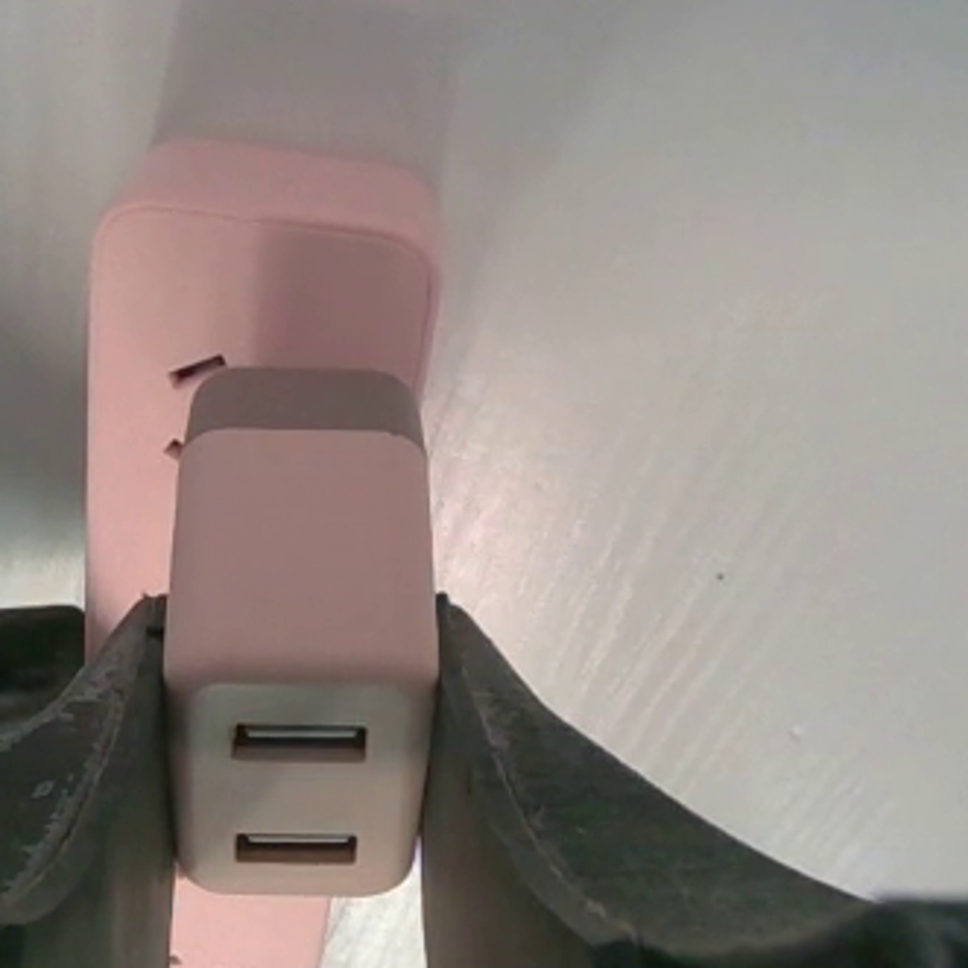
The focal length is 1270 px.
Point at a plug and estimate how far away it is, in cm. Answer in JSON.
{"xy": [302, 560], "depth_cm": 12.1}
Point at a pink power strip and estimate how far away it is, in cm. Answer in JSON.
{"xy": [258, 247], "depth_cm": 15.2}
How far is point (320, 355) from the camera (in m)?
0.159
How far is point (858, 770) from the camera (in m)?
0.232
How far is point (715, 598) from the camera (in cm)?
21.2
